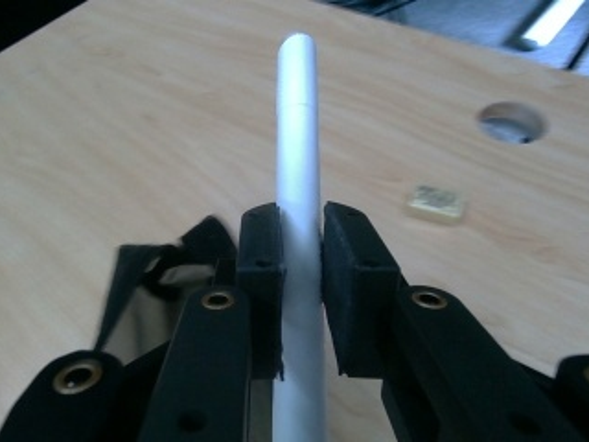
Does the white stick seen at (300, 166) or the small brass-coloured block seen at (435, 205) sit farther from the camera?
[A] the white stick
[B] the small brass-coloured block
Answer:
[B]
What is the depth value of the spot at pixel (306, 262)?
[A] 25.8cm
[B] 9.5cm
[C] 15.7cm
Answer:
[B]
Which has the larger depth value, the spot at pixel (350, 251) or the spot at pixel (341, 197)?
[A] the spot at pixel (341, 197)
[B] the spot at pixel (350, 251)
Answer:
[A]
